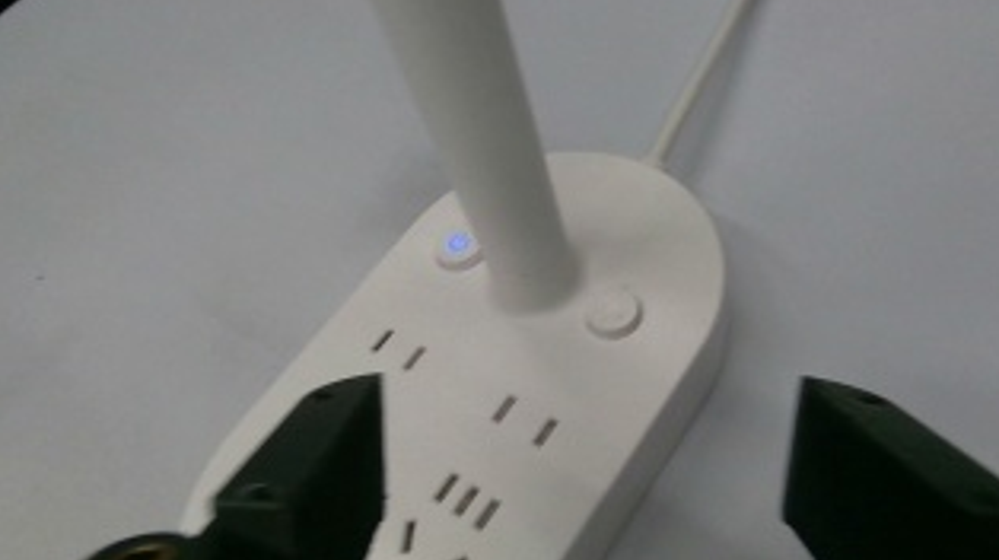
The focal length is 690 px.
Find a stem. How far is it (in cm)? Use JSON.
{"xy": [482, 128], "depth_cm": 13.5}
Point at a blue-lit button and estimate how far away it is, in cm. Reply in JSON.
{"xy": [456, 246], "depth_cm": 20.2}
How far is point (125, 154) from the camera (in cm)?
33.4
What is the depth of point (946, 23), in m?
0.24
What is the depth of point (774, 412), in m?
0.19
